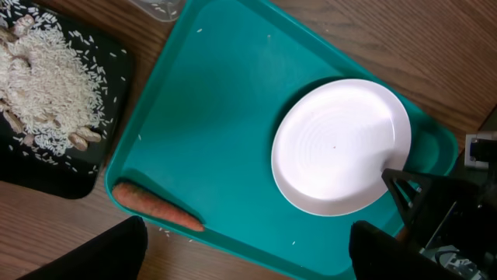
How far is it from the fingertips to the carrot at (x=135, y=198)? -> 25.3 centimeters
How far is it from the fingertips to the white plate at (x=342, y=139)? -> 27.0 centimeters
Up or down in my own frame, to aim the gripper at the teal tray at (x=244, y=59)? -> up
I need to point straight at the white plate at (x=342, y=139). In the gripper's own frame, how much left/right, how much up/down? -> right 12.4 centimeters, down 7.3 centimeters
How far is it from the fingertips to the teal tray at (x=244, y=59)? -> 23.1 centimeters
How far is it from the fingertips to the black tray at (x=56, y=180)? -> 30.4 centimeters
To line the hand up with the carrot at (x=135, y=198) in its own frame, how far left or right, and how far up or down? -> left 13.7 centimeters, down 12.5 centimeters
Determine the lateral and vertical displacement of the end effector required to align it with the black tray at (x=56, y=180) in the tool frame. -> left 22.8 centimeters, down 10.0 centimeters
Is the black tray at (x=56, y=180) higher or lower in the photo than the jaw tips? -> higher
